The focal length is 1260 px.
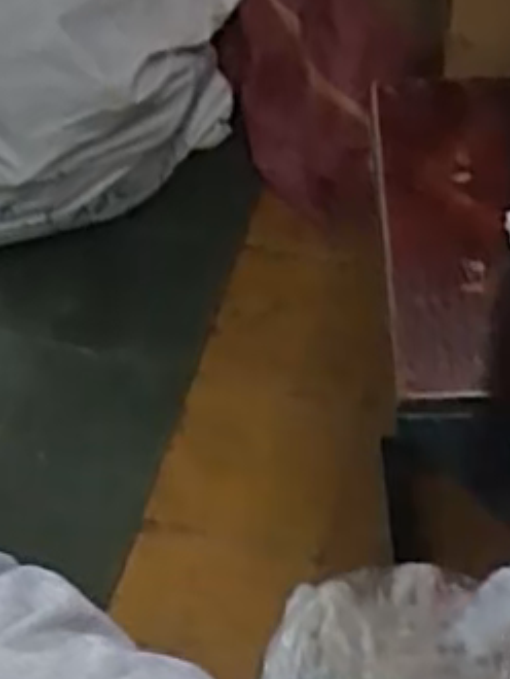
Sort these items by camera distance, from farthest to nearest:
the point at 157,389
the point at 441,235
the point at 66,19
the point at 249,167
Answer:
the point at 249,167 → the point at 157,389 → the point at 66,19 → the point at 441,235

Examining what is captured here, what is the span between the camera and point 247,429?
1.467m

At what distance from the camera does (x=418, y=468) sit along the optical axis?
4.551 ft

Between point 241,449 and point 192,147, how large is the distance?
43.0cm

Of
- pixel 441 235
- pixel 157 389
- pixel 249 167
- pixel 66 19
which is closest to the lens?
pixel 441 235

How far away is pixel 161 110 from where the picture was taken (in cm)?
151.7

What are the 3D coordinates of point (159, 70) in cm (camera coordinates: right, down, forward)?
(-11.2, -31.3, 145.4)

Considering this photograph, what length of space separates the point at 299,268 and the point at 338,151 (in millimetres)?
172

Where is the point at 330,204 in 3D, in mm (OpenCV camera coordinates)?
(100, -179, 1670)

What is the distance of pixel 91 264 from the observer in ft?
5.254

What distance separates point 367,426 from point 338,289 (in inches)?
9.11

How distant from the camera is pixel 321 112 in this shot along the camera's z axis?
1689 millimetres

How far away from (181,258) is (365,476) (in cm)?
40.0

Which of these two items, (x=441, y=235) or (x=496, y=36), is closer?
(x=441, y=235)

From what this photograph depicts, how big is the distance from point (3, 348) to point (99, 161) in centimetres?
26.9

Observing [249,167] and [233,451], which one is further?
[249,167]

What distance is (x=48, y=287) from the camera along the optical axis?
5.183 feet

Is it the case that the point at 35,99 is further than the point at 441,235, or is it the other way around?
the point at 35,99

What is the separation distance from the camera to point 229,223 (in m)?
1.662

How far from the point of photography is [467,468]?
1360 mm

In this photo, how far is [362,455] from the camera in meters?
1.428

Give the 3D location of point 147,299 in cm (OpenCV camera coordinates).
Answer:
(-13.7, -5.1, 159.0)

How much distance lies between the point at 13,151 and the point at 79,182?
0.301 feet
